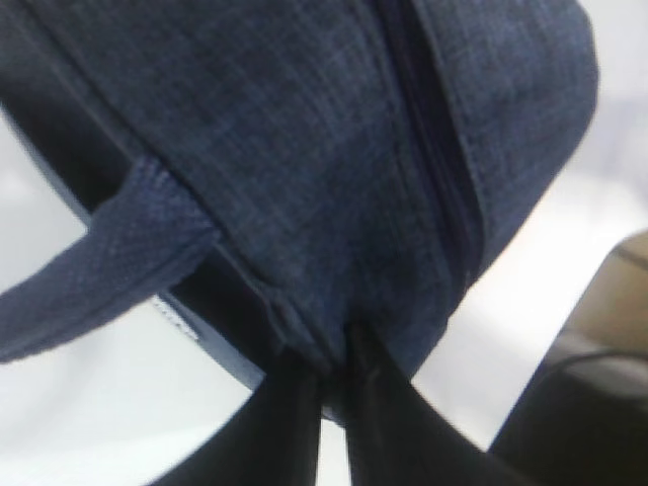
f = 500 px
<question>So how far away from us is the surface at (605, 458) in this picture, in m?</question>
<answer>0.250 m</answer>
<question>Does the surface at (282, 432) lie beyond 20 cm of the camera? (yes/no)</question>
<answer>no</answer>
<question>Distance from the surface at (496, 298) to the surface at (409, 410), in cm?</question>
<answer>20.2 cm</answer>
